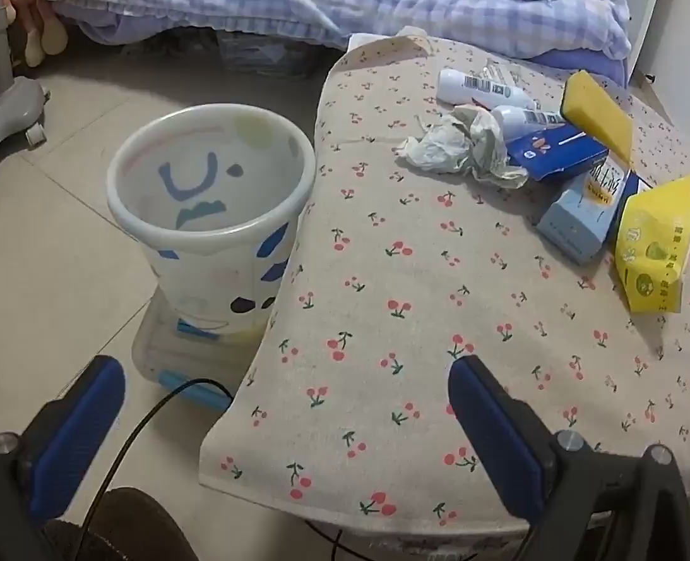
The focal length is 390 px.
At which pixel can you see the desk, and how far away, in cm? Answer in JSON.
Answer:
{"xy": [428, 309], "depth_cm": 22.7}

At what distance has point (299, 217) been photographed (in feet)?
0.966

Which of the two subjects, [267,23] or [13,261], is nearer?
[13,261]

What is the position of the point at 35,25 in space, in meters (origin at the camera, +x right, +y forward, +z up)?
(-1.115, 0.854, 0.944)

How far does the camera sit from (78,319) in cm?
51.8

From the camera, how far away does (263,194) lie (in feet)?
1.401

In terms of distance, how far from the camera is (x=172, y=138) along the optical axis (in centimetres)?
35.3

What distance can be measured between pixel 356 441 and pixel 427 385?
0.048 meters

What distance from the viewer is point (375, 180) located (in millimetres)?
302

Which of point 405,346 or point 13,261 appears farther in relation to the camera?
point 13,261

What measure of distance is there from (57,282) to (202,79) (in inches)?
29.34

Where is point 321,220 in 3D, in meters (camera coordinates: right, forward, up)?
(-0.017, 0.272, 0.042)

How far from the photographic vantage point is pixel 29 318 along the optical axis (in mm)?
501

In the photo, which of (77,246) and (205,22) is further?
(205,22)

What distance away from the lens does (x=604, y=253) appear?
27.5 cm

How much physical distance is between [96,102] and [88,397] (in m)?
1.185

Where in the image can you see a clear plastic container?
[182,353]

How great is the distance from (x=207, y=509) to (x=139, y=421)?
0.153m

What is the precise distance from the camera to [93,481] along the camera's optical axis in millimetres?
389
